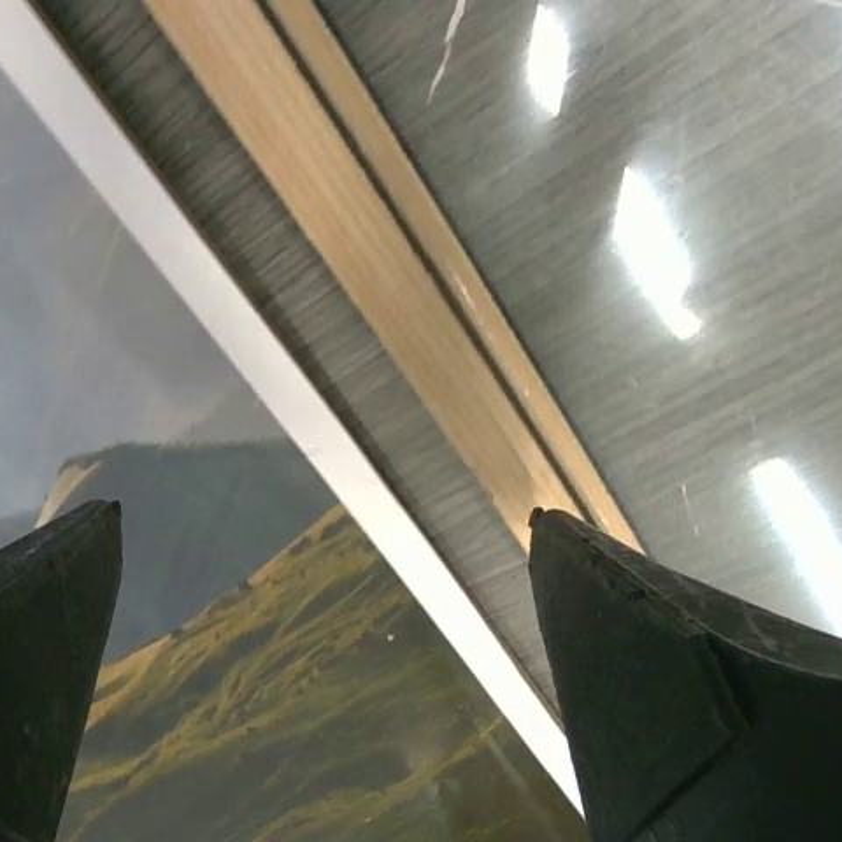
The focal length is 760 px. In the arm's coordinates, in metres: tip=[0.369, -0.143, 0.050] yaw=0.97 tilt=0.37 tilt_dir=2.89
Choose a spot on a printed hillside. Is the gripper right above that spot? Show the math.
Printed hillside: pixel (297, 723)
Spot straight below the gripper: (343, 436)
Gap right in the picture: about -0.016 m
Gap up in the picture: about -0.110 m
Picture right, in the arm's axes = (cos(yaw), sin(yaw)) = (cos(0.97), sin(0.97)) = (0.565, 0.825)
Picture up, in the arm's axes = (-sin(yaw), cos(yaw)) = (-0.825, 0.565)
Move = gap right * picture right + gap up * picture up = -0.016 * (0.565, 0.825) + (-0.110) * (-0.825, 0.565) = (0.082, -0.075) m
New position = tip + move = (0.369, -0.143) + (0.082, -0.075) = (0.451, -0.218) m
Distance to move = sqrt(0.082^2 + (-0.075)^2) = 0.111 m
Lined up (within 0.02 m)? 0.111 >= 0.02, so no
